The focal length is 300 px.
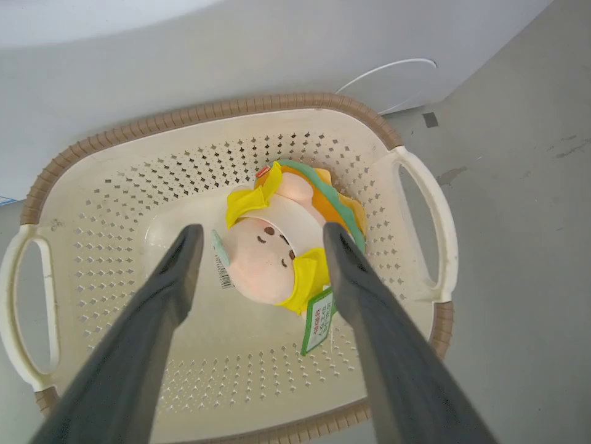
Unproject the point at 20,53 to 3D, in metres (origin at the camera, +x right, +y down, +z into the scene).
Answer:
(-0.153, -0.094, 0.147)

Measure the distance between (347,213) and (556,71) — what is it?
1.330ft

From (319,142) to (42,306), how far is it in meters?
0.380

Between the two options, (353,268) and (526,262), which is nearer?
(353,268)

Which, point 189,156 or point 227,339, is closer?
point 189,156

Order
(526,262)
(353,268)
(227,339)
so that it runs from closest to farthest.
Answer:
(353,268)
(227,339)
(526,262)

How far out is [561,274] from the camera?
39.3cm

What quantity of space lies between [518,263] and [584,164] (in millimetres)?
172

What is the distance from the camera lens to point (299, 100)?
248 millimetres

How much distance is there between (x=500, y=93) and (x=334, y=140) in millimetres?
301

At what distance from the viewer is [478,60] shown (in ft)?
0.924

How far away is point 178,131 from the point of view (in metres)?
0.239

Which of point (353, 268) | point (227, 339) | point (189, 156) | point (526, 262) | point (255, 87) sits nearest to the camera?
point (353, 268)

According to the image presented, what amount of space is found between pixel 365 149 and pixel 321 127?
44mm

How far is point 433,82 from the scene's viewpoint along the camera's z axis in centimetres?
30.3

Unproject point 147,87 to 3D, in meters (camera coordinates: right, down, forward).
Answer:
(-0.107, -0.096, 0.205)

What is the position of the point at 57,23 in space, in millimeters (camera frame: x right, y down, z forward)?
(-123, -103, 139)

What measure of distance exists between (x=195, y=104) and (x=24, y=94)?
0.114 m

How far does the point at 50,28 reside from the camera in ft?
0.459

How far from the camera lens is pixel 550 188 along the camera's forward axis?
41.0cm

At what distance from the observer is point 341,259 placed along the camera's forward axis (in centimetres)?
8.6

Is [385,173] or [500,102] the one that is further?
[500,102]

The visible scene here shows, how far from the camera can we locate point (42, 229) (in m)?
0.214
